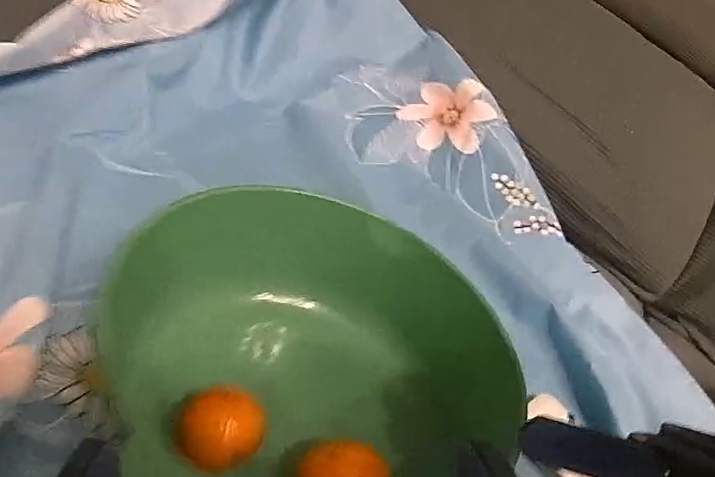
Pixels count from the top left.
- Is the bright orange near [223, 420] too big across to fit between gripper fingers set to 86 millimetres? True or false?
- false
- Holding the camera still, in which sideways direction must the bright orange near [223, 420] be moved to be centred in the image?
- right
- The bright orange near [223, 420] stays where it is. Does the green bowl near [300, 299] need to move up or down in the image to get there?
- down
